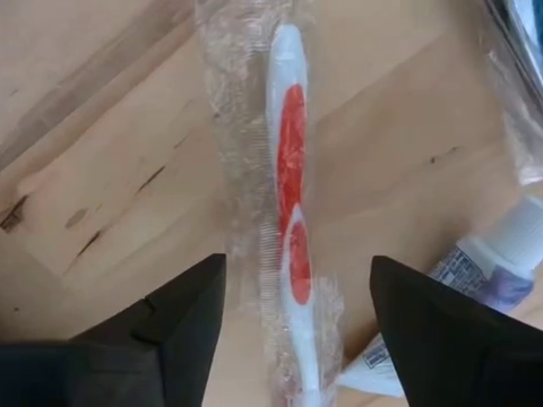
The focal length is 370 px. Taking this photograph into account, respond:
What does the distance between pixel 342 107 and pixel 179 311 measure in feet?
0.258

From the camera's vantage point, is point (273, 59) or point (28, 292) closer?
point (273, 59)

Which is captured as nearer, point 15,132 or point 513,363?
point 513,363

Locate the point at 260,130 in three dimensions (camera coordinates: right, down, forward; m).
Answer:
(-0.003, -0.023, 0.115)

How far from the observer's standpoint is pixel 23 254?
126 millimetres

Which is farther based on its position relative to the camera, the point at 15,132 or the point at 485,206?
the point at 485,206

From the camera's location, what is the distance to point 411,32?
108mm

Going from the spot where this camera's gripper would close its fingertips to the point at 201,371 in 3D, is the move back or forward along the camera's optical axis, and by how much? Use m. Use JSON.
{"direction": "back", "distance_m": 0.026}

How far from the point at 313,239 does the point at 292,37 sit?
6.6 cm

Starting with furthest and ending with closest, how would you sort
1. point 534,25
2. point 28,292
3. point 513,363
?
point 28,292, point 534,25, point 513,363

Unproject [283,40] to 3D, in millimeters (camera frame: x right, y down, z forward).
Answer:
(3, -46, 103)

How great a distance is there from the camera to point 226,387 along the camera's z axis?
0.157m

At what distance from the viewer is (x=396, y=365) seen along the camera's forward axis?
90 millimetres

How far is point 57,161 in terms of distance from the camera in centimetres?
11.6

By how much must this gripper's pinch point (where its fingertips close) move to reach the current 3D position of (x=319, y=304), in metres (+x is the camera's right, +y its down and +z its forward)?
(0.008, 0.019, 0.029)

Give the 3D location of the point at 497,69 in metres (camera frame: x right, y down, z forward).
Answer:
(0.070, -0.042, 0.113)

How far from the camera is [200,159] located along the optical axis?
0.387 feet

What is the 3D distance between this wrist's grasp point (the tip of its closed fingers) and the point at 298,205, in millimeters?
21

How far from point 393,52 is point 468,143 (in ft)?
0.133

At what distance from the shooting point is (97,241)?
127 millimetres

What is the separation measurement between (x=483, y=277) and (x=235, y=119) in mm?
92

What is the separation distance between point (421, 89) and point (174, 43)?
76mm

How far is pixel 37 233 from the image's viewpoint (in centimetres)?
12.4

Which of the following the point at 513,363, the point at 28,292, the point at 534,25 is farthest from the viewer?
the point at 28,292

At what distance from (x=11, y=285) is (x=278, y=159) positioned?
0.106 metres

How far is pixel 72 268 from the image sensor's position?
0.425 feet

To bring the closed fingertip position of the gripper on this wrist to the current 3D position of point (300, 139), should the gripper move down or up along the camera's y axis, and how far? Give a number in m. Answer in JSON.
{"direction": "up", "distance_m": 0.039}
